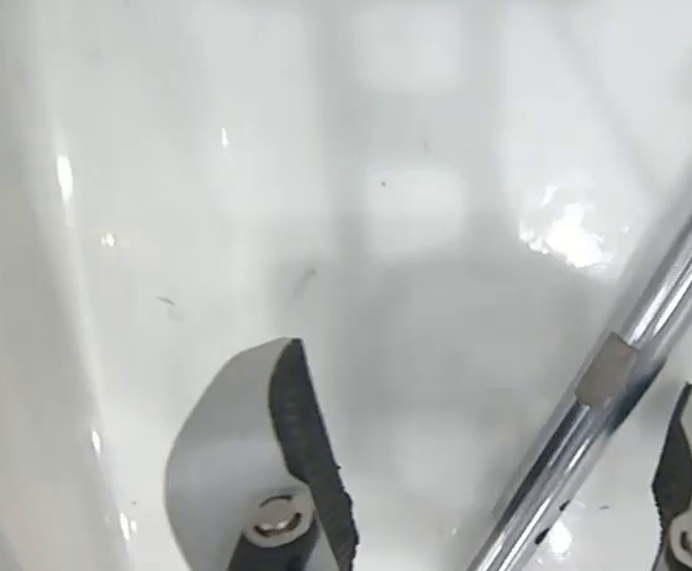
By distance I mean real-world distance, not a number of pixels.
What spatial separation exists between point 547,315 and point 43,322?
10.9cm

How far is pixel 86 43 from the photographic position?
0.12m

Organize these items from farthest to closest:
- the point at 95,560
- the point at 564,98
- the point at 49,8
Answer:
the point at 95,560
the point at 49,8
the point at 564,98

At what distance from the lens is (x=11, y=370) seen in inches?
6.01

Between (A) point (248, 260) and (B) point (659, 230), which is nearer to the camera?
(B) point (659, 230)

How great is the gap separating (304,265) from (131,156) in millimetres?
37

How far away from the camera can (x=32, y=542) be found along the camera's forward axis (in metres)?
0.17

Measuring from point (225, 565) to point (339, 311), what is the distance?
5.5 cm

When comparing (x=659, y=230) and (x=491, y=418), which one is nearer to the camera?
(x=659, y=230)

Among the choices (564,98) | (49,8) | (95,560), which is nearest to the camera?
(564,98)

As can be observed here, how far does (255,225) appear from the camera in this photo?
125 millimetres

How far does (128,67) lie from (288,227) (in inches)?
1.49

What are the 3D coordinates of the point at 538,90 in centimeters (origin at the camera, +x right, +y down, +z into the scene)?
(3.3, -3.4, 10.4)

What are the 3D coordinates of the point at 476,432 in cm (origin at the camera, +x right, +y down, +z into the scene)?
(2.8, 3.2, 12.7)

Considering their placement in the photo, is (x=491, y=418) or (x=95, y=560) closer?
(x=491, y=418)

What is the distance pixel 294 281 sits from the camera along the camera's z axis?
127 millimetres

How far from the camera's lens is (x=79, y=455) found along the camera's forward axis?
0.16 meters

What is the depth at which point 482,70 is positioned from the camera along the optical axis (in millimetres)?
106

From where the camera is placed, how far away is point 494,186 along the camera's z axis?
111 mm

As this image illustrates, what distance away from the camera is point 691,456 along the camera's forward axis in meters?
0.09

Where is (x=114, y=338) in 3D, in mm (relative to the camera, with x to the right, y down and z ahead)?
(-50, 12, 143)

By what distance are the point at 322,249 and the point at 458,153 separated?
0.106ft

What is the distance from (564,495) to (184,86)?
11.1 centimetres
